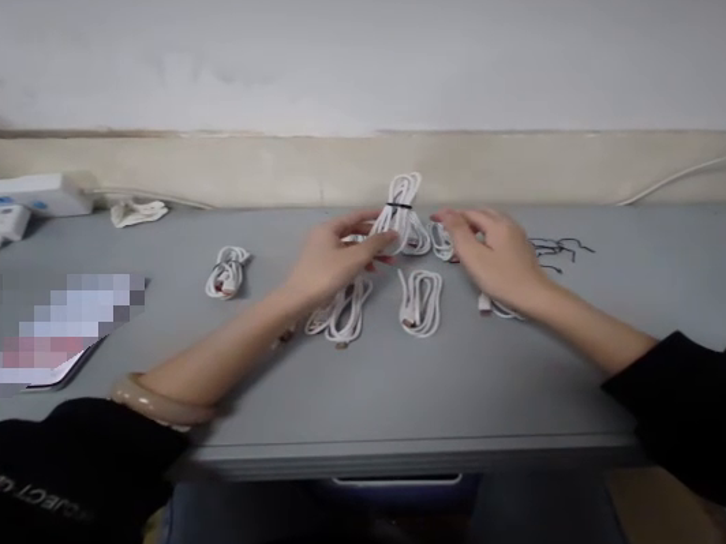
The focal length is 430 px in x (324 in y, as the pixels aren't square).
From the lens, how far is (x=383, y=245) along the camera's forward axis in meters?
0.361

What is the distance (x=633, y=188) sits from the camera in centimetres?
56.9

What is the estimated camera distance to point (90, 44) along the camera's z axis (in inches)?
17.23

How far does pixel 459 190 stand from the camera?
1.892 feet

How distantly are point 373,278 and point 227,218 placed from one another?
254mm

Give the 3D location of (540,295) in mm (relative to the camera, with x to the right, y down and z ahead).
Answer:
(124, 21, 299)

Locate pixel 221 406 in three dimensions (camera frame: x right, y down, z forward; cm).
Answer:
(-9.1, 11.4, 30.0)

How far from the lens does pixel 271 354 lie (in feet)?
1.116

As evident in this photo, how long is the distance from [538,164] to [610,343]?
0.369 metres

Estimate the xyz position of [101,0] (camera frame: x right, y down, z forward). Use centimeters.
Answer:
(-26.8, -36.8, 41.6)

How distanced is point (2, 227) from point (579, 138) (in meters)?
0.700

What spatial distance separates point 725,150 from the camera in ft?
1.681

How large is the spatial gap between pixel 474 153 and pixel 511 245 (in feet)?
0.911

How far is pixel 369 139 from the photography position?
510 millimetres

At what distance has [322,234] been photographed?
341mm

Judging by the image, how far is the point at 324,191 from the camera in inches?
22.12
